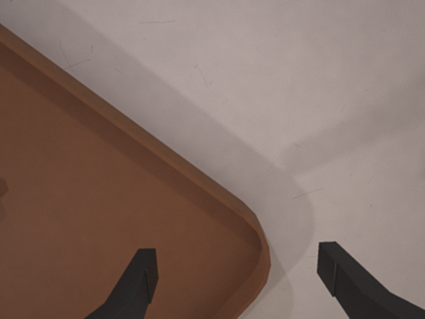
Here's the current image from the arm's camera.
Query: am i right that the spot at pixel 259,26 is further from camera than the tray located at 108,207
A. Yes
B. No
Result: B
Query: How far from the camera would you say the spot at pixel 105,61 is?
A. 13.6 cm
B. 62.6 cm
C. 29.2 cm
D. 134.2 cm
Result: A
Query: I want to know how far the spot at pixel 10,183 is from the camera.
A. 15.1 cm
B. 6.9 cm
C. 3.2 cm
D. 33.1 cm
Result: A
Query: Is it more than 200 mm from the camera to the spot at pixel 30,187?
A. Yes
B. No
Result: B
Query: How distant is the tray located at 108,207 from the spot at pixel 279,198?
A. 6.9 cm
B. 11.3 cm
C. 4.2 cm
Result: B
